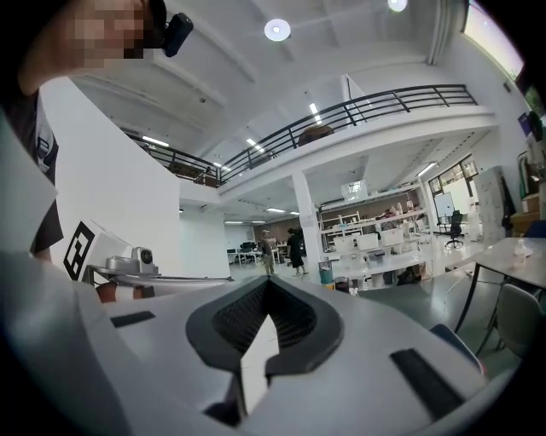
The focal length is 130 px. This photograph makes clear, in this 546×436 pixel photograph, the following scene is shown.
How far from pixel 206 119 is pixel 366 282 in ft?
21.96

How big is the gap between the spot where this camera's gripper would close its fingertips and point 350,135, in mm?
2586

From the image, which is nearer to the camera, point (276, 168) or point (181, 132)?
point (276, 168)

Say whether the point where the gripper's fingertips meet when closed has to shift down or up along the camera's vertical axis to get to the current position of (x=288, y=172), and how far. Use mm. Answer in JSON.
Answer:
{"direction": "up", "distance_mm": 920}

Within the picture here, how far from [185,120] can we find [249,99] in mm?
2505

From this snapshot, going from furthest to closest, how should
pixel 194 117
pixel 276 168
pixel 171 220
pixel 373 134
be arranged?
pixel 194 117 > pixel 276 168 > pixel 373 134 > pixel 171 220

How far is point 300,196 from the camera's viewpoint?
7.769ft

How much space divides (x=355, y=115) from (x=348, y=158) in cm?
102.7

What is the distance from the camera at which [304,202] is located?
231.7cm

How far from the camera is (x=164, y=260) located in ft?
3.30

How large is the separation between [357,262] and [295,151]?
241.1 cm

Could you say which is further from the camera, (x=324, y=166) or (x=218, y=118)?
(x=218, y=118)

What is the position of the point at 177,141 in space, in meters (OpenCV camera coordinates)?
(-4.051, -3.199, 4.394)

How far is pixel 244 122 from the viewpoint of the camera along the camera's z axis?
12.576 ft

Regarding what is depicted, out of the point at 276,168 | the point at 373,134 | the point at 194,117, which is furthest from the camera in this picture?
the point at 194,117

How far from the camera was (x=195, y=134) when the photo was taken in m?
4.27

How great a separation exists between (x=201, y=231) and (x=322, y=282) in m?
4.18

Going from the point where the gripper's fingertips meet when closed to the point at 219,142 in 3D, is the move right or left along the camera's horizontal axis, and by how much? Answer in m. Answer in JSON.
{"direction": "left", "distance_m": 1.986}

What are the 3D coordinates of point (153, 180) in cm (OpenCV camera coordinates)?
(-122.7, -35.9, 103.2)

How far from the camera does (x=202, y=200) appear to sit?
325.8 centimetres

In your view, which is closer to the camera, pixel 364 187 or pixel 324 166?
pixel 364 187

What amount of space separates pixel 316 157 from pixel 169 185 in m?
2.33

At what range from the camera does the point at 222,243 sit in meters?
4.88

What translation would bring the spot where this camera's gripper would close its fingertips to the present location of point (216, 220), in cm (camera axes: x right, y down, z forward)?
(-219.7, 16.6, 479.2)

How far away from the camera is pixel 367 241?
69.22 inches

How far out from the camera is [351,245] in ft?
6.34

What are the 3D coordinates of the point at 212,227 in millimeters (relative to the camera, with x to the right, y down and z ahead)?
(-2289, 474, 4681)
